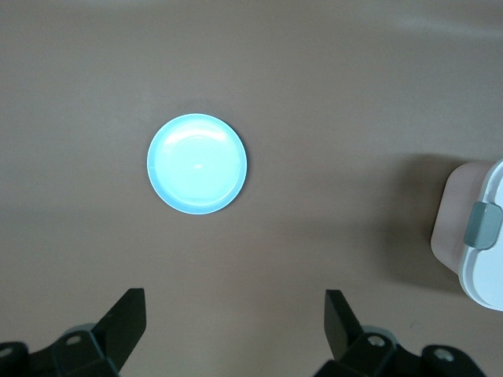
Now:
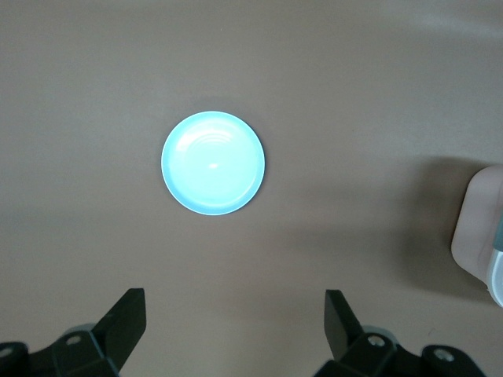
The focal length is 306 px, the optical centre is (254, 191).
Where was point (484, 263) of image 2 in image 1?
[457, 257]
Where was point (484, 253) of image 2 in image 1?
[458, 247]
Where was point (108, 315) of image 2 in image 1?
on the gripper
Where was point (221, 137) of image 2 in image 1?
[204, 138]
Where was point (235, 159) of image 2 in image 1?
[218, 159]
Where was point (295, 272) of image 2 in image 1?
[279, 268]
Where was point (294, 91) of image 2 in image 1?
[274, 92]
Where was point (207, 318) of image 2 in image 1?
[195, 313]
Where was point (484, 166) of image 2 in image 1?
[462, 162]
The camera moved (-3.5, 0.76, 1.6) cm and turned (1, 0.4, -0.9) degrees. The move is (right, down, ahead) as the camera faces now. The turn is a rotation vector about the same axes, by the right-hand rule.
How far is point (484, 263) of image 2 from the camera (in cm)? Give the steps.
In image 1: (457, 257)
Lens distortion: small
With the camera's turn undone = (457, 257) rotated by (-1, -0.4, 0.9) degrees = (454, 265)
Shift in x = 454 - 484 = -30 px
Pixels from centre = 454 - 254 = 200 px
Depth = (focal length * move right - pixels from centre * move ahead) / shift = (306 * (-3.5) - 200 * 1.6) / (-30) = (-1071 - 320) / (-30) = -1391 / (-30) = 46.4 cm
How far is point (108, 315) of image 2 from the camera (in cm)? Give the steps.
In image 1: it moves with the camera, so can't triangulate
Estimated depth ≈ 12.3 cm
